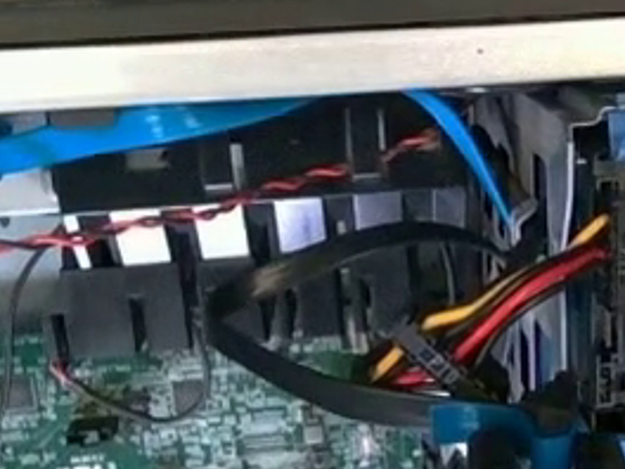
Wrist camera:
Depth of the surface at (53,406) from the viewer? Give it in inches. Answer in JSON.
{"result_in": 14.0}
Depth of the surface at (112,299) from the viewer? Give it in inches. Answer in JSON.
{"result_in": 10.3}
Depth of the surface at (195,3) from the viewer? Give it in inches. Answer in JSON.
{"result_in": 6.5}
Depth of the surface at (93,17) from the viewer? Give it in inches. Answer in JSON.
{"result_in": 6.6}
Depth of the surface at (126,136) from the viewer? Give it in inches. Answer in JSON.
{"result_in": 7.1}
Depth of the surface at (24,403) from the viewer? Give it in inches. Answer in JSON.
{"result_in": 14.0}
